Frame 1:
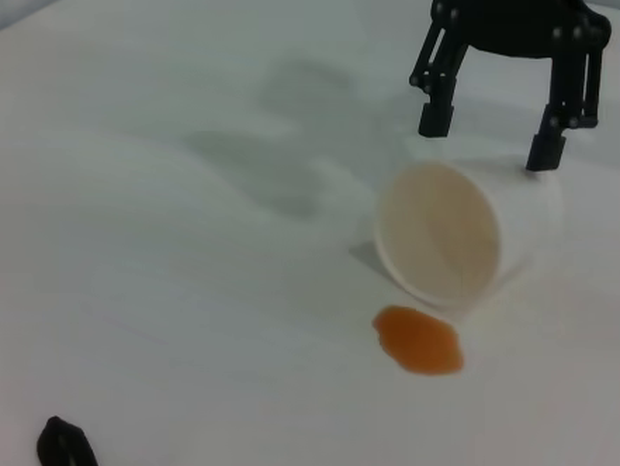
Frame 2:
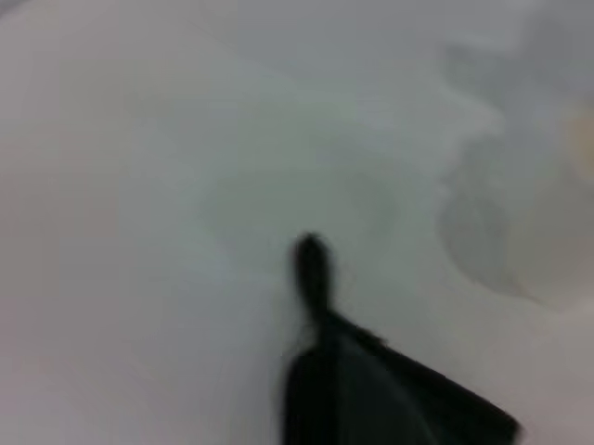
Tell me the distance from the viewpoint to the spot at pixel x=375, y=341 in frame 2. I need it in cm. From where the picture was taken, the spot at pixel x=375, y=341 in frame 2 is about 24.0 centimeters away.
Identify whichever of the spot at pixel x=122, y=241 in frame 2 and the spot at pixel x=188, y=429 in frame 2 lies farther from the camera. As for the spot at pixel x=122, y=241 in frame 2 and the spot at pixel x=188, y=429 in frame 2, the farther away is the spot at pixel x=122, y=241 in frame 2.
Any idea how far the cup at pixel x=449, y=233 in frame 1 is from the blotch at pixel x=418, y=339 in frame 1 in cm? Measured in 3D, the distance from the cup at pixel x=449, y=233 in frame 1 to the blotch at pixel x=418, y=339 in frame 1 is 6.0 centimeters.
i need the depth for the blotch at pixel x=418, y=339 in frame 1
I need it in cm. The distance from the camera to the blotch at pixel x=418, y=339 in frame 1 is 40.1 centimeters.
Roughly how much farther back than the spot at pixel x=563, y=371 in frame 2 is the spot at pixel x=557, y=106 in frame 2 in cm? The camera's distance to the spot at pixel x=557, y=106 in frame 2 is greater than its distance to the spot at pixel x=563, y=371 in frame 2 by 11.4 centimeters.
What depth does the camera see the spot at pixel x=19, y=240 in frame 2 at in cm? The range from the camera to the spot at pixel x=19, y=240 in frame 2 is 24.7 centimeters.
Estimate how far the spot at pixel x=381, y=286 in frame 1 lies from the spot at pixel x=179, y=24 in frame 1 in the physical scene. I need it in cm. The vector from the spot at pixel x=179, y=24 in frame 1 to the spot at pixel x=381, y=286 in frame 1 has a length of 34.4 centimeters.
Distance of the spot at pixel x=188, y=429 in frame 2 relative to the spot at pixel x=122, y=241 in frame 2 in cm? The distance separating the spot at pixel x=122, y=241 in frame 2 and the spot at pixel x=188, y=429 in frame 2 is roughly 9.0 centimeters.
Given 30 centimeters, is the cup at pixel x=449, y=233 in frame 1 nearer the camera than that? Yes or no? No
